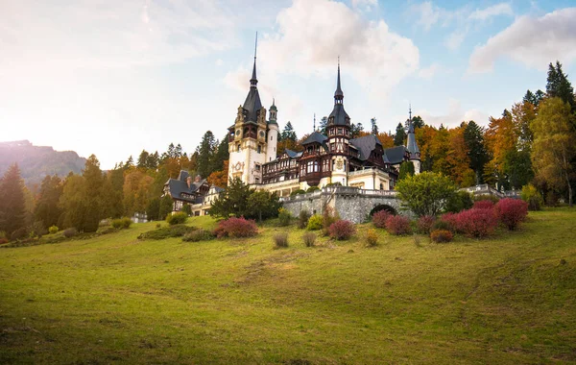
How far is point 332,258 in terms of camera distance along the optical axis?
32875 millimetres

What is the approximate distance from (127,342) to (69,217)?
47862 mm

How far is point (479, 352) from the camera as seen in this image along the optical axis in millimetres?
16172

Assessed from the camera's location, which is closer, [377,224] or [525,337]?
[525,337]

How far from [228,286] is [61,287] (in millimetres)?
9253

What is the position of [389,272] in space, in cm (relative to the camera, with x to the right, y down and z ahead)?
(657, 582, 2806)

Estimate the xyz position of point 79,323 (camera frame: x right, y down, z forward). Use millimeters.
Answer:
(-7351, 4951, 15234)

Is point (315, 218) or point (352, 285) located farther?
point (315, 218)

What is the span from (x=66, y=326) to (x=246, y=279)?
49.5 feet

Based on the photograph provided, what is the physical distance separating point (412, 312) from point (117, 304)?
46.2 ft

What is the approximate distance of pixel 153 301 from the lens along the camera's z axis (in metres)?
21.5

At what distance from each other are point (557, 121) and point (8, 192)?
65.4 m

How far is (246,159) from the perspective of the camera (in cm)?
7325

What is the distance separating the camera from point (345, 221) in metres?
40.6

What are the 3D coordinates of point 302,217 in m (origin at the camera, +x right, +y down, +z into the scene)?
(1.61, 3.79, 46.78)

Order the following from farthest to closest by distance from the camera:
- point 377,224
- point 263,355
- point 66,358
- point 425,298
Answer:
point 377,224 > point 425,298 > point 263,355 > point 66,358

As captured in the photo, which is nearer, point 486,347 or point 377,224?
point 486,347

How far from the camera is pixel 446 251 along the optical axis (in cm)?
3216

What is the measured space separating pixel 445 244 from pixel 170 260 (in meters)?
22.5

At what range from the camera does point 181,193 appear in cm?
7981

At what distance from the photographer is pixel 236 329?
1703 centimetres

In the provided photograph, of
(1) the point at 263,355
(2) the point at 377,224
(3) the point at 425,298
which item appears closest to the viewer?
(1) the point at 263,355

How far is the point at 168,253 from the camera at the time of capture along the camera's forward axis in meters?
39.7
